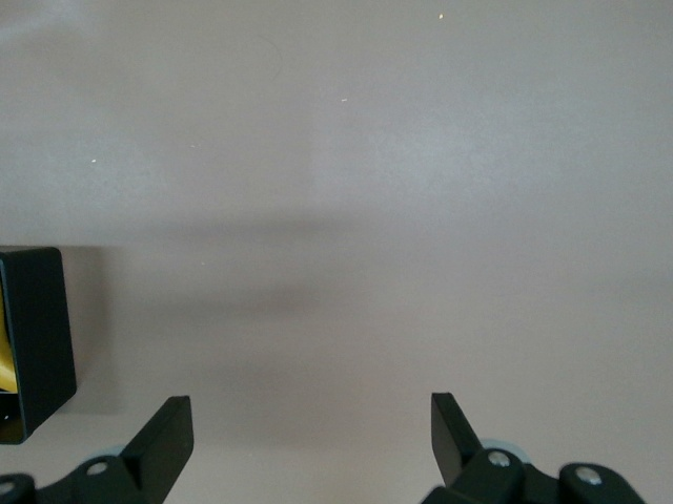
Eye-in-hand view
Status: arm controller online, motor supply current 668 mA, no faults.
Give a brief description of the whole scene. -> A mostly bare, pale grey surface with soft reflections and a few tiny specks fills the view. Two black gripper fingers reach in from the bottom, and a black box-like object with something yellow inside is partly visible at the left edge.
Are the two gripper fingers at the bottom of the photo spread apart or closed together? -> The two fingers are spread apart, with a wide gap between them.
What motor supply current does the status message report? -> 668 mA
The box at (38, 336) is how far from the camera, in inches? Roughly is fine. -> 20 inches
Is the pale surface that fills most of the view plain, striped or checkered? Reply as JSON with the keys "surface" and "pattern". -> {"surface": "pale grey", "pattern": "plain"}
